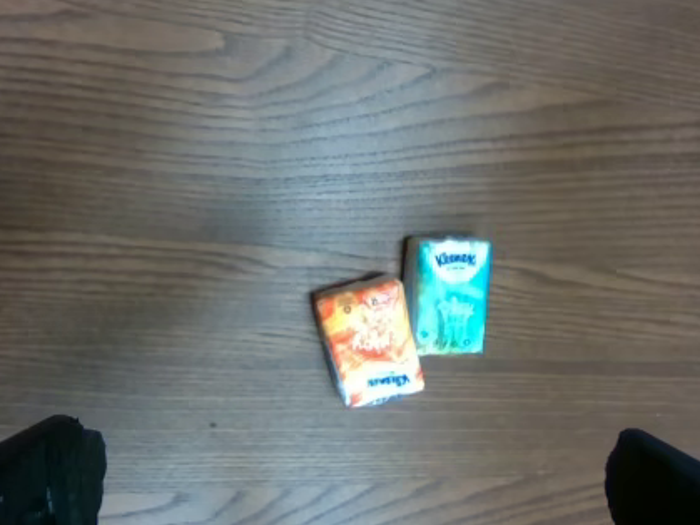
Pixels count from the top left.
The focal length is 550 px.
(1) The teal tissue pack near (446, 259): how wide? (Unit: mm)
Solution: 51 mm
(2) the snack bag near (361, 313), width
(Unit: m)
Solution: 0.052 m
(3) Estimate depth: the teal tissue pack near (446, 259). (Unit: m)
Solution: 0.335 m
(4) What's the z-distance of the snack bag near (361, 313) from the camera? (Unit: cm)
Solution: 32.5 cm
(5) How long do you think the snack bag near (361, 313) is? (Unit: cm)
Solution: 7.7 cm
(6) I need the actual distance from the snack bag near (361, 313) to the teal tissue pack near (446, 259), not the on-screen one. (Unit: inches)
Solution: 2.5 in
